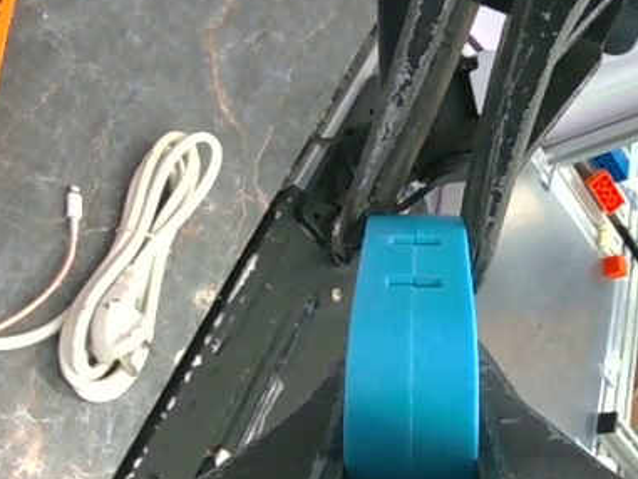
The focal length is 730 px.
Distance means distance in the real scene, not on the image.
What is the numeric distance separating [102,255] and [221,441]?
14.1 centimetres

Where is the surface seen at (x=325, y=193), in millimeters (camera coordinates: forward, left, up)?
(602, -8, 37)

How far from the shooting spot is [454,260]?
0.375 ft

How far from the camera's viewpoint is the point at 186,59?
21.61 inches

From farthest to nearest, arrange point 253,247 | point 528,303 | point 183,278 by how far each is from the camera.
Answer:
point 528,303, point 253,247, point 183,278

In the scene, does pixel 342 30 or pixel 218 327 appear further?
pixel 342 30

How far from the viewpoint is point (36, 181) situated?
44.5 centimetres

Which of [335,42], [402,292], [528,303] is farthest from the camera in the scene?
[528,303]

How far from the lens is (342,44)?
26.98 inches

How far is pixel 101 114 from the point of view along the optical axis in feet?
1.596

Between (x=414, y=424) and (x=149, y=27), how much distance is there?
487 millimetres

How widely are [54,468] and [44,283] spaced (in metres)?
0.364

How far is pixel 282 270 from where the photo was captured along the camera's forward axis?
559mm

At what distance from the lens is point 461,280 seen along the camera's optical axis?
0.361ft

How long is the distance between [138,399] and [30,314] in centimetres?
33.4

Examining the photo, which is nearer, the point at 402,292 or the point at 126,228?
the point at 402,292

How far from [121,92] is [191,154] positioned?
64 mm

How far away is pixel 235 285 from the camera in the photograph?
52.8 centimetres

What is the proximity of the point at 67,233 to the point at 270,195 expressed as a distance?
166 millimetres

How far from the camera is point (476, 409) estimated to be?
9.5cm

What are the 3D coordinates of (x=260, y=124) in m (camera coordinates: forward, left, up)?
(0.583, 0.044, 0.090)

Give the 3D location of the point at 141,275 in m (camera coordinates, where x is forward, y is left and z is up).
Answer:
(0.448, 0.103, -0.022)

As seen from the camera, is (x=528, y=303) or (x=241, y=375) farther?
(x=528, y=303)
